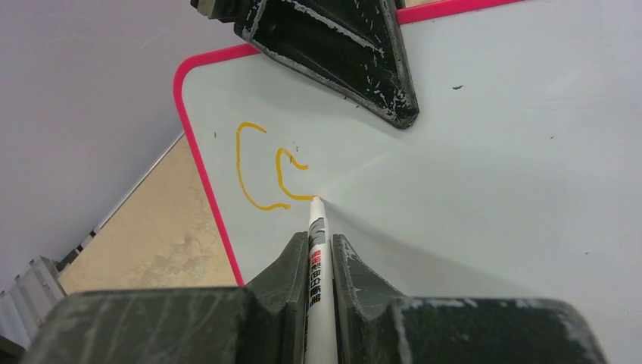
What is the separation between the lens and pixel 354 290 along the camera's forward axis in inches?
3.27

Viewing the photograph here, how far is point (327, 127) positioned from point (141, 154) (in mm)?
557

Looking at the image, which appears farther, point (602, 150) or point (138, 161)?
point (138, 161)

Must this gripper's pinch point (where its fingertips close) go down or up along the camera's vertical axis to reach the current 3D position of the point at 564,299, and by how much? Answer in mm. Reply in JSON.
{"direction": "down", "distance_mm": 30}

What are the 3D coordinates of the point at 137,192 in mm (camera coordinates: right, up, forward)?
(-322, -9, 554)

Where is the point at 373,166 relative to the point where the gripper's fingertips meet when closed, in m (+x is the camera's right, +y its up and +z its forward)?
(0.026, 0.037, 0.025)

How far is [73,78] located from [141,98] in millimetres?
102

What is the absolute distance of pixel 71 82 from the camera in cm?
49.3

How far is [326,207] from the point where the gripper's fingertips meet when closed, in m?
0.047

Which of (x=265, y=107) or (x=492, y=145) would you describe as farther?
(x=265, y=107)

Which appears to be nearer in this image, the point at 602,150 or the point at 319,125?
the point at 602,150

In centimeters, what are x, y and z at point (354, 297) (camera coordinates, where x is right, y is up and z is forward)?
(0.7, -2.6, 7.8)

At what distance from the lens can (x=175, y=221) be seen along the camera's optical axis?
48.2 centimetres

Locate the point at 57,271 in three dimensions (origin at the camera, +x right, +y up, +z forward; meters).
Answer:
(-0.446, -0.140, 0.538)

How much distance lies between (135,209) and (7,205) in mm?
172

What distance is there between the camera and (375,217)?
0.184 metres

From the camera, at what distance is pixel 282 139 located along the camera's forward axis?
18.7 cm

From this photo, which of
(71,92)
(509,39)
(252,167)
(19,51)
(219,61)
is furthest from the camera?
(71,92)

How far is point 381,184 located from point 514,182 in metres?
0.063

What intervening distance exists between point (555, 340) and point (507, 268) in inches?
6.08

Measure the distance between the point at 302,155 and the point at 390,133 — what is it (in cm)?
5.1

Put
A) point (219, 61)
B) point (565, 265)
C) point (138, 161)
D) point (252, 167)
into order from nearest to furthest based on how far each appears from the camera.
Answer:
point (565, 265)
point (219, 61)
point (252, 167)
point (138, 161)

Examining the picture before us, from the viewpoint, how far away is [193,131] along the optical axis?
0.208 metres

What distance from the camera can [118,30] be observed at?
0.518m

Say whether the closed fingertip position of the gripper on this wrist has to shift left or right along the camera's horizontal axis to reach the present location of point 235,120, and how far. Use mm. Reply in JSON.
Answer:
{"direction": "left", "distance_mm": 52}

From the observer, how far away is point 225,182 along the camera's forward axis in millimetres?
214

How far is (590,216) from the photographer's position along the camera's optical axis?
0.145 m
